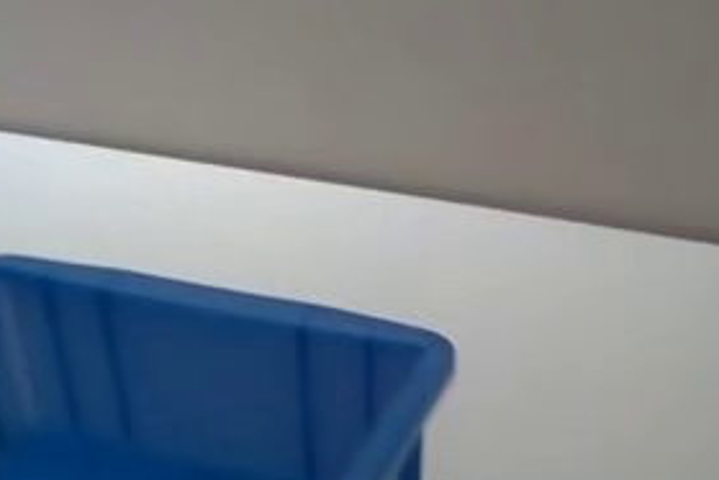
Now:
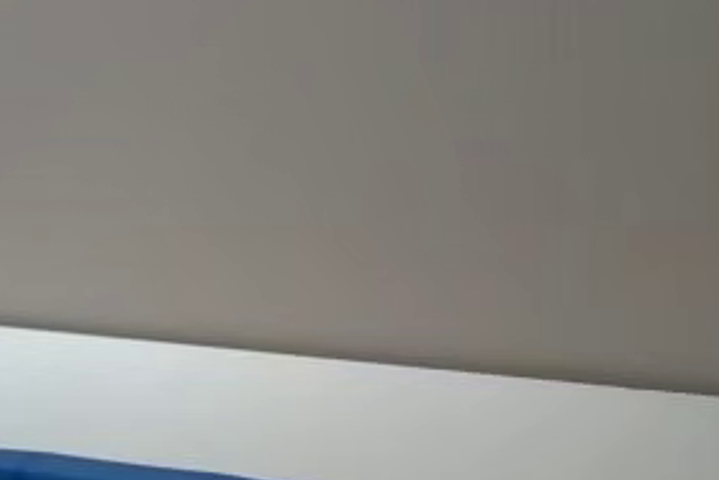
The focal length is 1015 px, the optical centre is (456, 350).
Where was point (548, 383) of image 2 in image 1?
[640, 236]
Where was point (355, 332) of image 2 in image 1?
[438, 168]
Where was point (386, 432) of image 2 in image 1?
[471, 275]
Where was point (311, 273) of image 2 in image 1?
[396, 101]
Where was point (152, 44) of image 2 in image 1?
out of view
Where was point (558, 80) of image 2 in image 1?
out of view
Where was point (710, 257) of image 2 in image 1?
out of view
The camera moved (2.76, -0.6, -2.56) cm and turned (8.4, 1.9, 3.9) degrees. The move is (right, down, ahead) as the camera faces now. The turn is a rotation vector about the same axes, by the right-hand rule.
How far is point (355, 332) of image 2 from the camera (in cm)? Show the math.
In image 1: (438, 168)
Lens distortion: small
With the camera's turn undone = (438, 168) rotated by (-8.4, -1.9, -3.9) degrees = (398, 321)
Shift in x = 398 - 355 = 43 px
Pixels from centre = 398 - 456 = -58 px
Depth = (focal length * move right - pixels from centre * move ahead) / shift = (1015 * 2.76 - (-58) * (-2.56)) / 43 = (2801.4 - 148.48) / 43 = 2652.92 / 43 = 61.7 cm
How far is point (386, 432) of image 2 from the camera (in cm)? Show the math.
In image 1: (471, 275)
Lens distortion: small
With the camera's turn undone = (471, 275) rotated by (-8.4, -1.9, -3.9) degrees = (437, 424)
Shift in x = 437 - 386 = 51 px
Pixels from centre = 437 - 456 = -19 px
Depth = (focal length * move right - pixels from centre * move ahead) / shift = (1015 * 2.76 - (-19) * (-2.56)) / 51 = (2801.4 - 48.64) / 51 = 2752.76 / 51 = 54.0 cm
